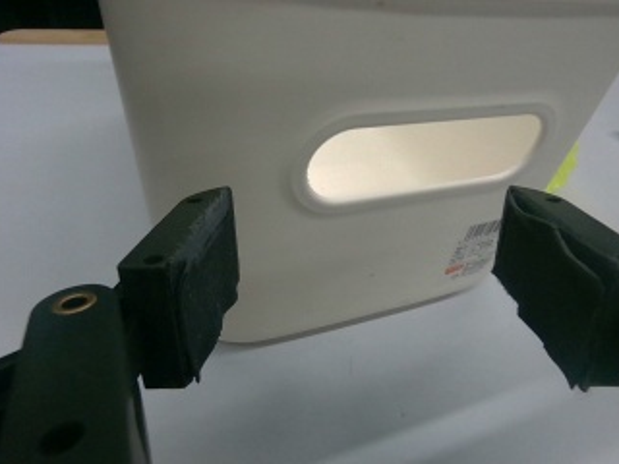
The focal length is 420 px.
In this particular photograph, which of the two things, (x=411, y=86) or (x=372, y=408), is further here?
(x=372, y=408)

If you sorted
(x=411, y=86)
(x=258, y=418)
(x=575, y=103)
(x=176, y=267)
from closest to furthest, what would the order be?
1. (x=176, y=267)
2. (x=411, y=86)
3. (x=575, y=103)
4. (x=258, y=418)

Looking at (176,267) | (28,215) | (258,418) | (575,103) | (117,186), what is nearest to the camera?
(176,267)

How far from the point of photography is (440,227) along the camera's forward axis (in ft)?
0.503

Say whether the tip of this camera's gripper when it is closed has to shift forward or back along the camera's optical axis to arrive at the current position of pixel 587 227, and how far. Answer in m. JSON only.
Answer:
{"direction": "back", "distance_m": 0.028}

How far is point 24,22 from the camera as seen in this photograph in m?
1.214

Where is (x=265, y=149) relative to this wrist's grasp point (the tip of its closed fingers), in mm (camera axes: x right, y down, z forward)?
(-23, -17, 3)

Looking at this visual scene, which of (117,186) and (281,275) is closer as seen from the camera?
(281,275)

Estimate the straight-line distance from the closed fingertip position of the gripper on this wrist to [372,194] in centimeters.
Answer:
2.8

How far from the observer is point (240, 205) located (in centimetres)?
12.1

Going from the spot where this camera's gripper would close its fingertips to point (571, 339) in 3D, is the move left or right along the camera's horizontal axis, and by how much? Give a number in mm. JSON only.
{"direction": "right", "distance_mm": 37}

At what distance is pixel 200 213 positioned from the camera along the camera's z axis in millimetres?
90

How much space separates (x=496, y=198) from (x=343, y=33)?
0.092 metres

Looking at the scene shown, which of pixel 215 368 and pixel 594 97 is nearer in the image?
pixel 594 97

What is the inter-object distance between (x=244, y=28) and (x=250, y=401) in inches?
5.39

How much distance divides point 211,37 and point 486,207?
114mm

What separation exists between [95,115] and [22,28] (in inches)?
47.67

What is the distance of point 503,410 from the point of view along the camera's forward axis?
17.5 centimetres

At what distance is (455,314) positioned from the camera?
8.28 inches

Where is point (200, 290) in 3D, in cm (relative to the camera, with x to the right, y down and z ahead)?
(-2.1, 1.1, 8.1)

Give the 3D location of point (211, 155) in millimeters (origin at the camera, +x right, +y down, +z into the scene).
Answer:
(-25, -19, 109)

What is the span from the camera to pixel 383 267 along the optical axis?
16.1 centimetres

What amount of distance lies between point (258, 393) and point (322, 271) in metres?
0.061

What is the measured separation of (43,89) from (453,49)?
33.9cm

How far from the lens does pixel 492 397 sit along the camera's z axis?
0.587 ft

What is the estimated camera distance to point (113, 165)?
27.3 centimetres

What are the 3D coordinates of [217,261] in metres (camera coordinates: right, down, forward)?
(-0.019, 0.006, 0.090)
